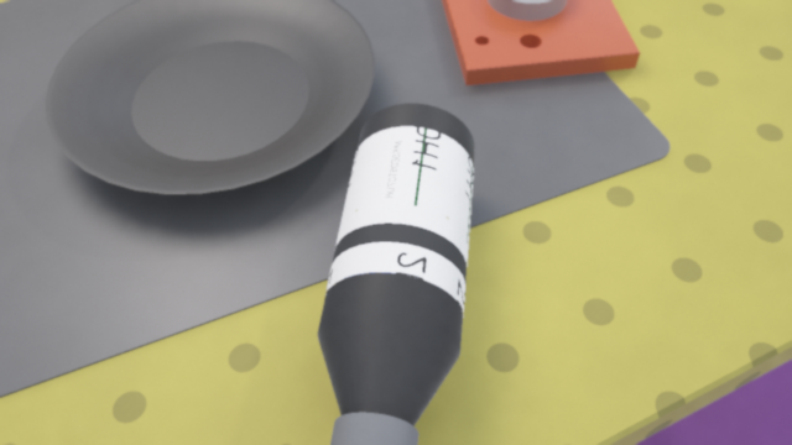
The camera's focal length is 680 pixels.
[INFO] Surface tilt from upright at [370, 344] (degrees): 62 degrees
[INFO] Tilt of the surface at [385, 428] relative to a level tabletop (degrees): 17 degrees
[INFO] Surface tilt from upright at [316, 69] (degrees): 65 degrees
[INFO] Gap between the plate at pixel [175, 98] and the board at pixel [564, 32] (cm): 5 cm
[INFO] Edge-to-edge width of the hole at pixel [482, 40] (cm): 1 cm
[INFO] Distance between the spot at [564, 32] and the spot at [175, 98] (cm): 23 cm
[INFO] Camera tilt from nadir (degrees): 38 degrees
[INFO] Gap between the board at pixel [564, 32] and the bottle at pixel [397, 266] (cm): 8 cm
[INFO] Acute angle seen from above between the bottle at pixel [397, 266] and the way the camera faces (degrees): 9 degrees
